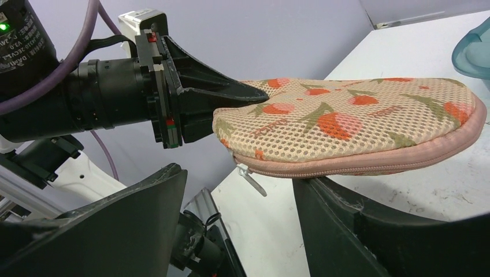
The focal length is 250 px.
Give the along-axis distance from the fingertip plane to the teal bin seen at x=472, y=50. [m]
approximately 0.241 metres

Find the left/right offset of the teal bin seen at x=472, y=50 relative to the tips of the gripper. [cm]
33.1 centimetres right

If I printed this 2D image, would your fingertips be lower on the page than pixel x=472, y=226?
no

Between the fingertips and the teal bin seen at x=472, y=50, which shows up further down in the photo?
the fingertips

